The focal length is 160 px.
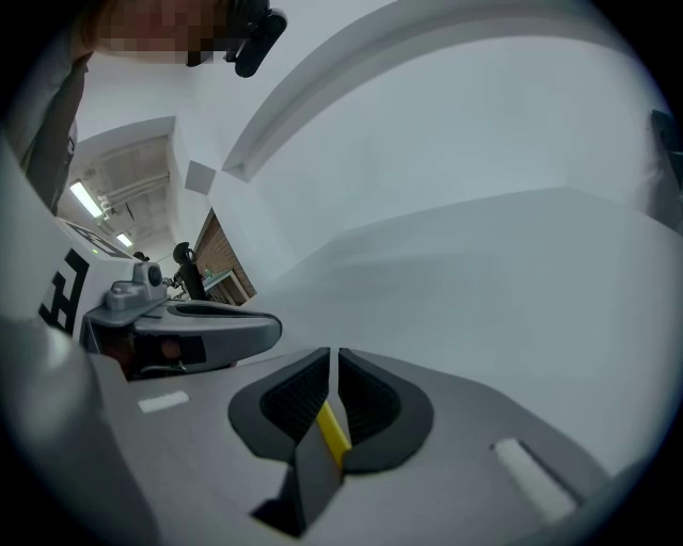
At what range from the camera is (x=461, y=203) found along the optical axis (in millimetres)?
458

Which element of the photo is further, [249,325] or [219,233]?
[219,233]

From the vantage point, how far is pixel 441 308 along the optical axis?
0.164 m

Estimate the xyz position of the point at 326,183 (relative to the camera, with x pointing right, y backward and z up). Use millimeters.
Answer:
(-70, -690, 401)

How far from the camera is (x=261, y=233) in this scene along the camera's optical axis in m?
1.030

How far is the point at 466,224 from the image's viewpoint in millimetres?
309

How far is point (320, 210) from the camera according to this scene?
782 mm

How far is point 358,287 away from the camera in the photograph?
281 millimetres

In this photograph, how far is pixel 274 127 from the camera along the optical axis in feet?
2.088

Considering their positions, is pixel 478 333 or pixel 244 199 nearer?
pixel 478 333

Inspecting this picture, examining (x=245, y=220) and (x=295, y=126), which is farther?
(x=245, y=220)

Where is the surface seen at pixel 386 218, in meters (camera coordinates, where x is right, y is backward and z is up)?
(0.190, -0.643, 0.221)

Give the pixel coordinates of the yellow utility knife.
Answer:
(333,429)

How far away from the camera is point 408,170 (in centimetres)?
50.4

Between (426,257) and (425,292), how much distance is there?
9.7cm

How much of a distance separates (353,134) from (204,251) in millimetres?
3229

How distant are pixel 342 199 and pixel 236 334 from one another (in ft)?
2.314

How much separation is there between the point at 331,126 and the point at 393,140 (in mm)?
269
